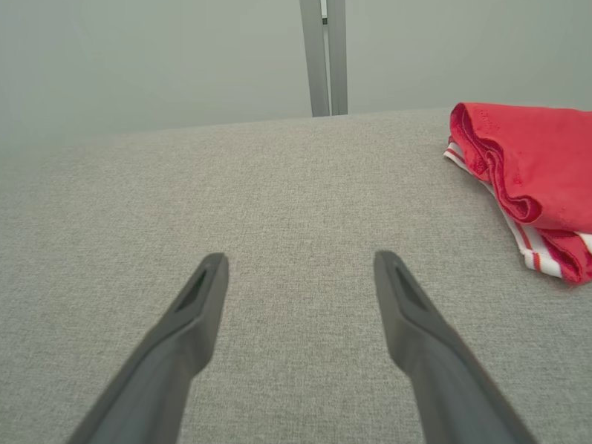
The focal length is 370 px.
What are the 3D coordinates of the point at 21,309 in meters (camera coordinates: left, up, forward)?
(0.196, -0.062, 0.251)

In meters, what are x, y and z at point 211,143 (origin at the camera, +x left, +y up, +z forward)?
(0.098, 0.091, 0.425)

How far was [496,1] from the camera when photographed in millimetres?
617

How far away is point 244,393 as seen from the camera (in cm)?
19.0

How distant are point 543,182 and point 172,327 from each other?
0.268m

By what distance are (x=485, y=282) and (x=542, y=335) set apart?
41mm

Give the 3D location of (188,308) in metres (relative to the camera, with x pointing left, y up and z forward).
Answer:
(0.025, -0.020, 0.085)

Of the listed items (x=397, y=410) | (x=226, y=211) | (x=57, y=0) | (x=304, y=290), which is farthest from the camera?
(x=57, y=0)

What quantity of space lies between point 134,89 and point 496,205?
744 millimetres

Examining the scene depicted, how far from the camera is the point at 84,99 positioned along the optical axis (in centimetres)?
79.1

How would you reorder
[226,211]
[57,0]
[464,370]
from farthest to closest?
1. [57,0]
2. [226,211]
3. [464,370]

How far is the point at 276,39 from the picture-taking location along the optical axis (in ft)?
2.255

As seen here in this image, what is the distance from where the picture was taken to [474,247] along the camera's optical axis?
245 mm

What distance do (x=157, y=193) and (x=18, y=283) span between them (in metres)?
0.132

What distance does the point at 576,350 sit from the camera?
0.616 ft

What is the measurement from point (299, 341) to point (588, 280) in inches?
6.78

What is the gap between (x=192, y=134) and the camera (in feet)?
1.516

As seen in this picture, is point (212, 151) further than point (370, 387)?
Yes

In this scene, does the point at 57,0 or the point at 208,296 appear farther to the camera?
the point at 57,0

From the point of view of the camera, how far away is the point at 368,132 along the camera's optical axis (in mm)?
403

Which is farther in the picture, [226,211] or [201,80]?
[201,80]

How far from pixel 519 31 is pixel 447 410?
0.771 metres

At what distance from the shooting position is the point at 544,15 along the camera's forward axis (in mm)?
621
